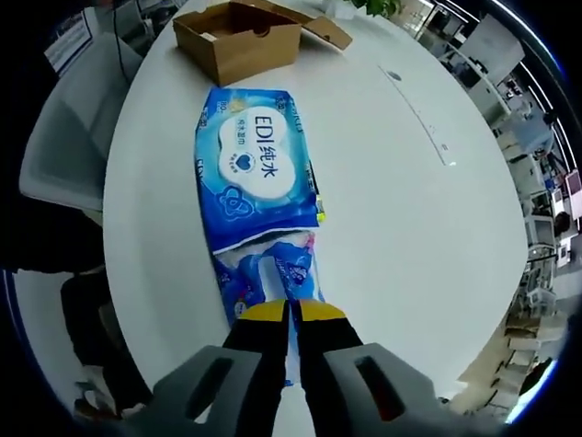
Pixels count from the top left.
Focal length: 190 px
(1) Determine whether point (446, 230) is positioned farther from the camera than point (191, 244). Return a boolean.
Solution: true
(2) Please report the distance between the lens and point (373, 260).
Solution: around 21.1 centimetres
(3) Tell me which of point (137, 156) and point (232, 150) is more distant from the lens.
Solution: point (137, 156)
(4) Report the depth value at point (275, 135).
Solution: around 18.8 centimetres
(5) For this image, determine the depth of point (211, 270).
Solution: around 18.6 centimetres
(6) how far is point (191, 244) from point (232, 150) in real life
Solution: around 10.7 centimetres
